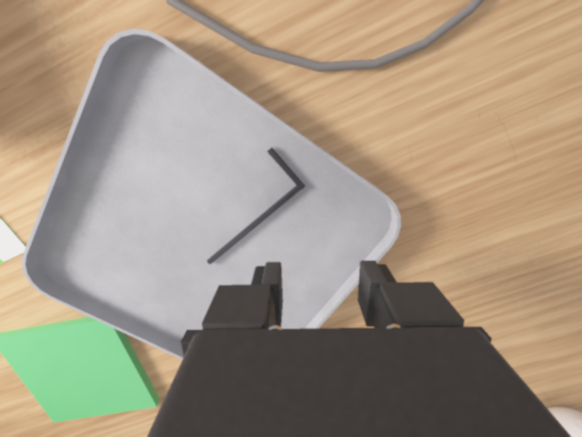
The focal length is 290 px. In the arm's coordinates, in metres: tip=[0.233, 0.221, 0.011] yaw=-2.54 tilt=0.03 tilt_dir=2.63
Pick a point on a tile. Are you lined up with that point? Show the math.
Tile: pixel (78, 369)
Where the gripper would land: (312, 235)
Offset right in the image ≈ -0.178 m
Offset up in the image ≈ -0.105 m
Image right, in the arm's axes = (cos(yaw), sin(yaw)) = (cos(-2.54), sin(-2.54)) = (-0.824, -0.566)
Image up, in the arm's axes = (-sin(yaw), cos(yaw)) = (0.566, -0.824)
Move = offset right × image right + offset up × image up = -0.178 × (-0.824, -0.566) + (-0.105) × (0.566, -0.824) = (0.087, 0.187) m
New position = tip + move = (0.233, 0.221) + (0.087, 0.187) = (0.320, 0.408) m
Distance to move = √(0.087² + 0.187²) = 0.206 m
Lined up (within 0.02 m)? 0.206 ≥ 0.02, so no
